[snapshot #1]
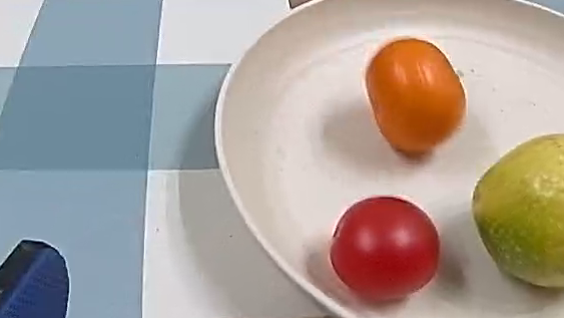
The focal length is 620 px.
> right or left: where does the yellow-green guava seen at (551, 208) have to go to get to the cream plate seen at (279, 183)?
Left
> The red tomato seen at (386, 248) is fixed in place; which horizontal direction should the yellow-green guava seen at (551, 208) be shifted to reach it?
Left
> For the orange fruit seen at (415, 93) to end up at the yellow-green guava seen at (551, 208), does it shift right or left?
Right
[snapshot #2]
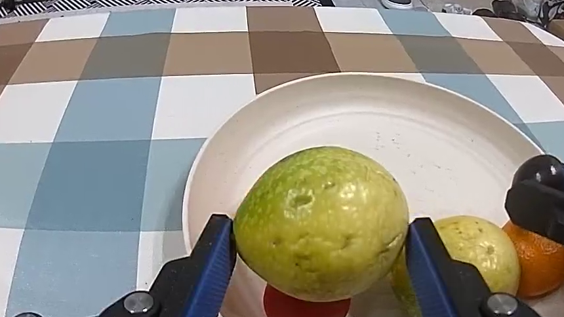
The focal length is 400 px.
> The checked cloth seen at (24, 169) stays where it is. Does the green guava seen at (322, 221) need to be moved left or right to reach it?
Left
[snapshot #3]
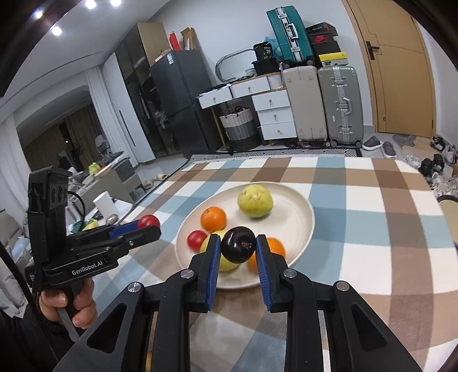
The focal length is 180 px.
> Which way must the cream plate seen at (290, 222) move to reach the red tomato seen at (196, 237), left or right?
Left
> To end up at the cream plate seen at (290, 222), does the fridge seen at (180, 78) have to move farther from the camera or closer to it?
Closer
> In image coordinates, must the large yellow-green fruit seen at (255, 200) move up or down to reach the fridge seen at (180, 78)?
Up
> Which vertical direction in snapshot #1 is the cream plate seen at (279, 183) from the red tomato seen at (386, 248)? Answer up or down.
Up
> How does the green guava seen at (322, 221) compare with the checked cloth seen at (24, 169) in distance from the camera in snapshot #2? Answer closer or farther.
Closer
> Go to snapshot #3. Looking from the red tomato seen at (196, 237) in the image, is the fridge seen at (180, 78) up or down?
Up
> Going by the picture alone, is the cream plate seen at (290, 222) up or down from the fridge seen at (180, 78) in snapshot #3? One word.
Down
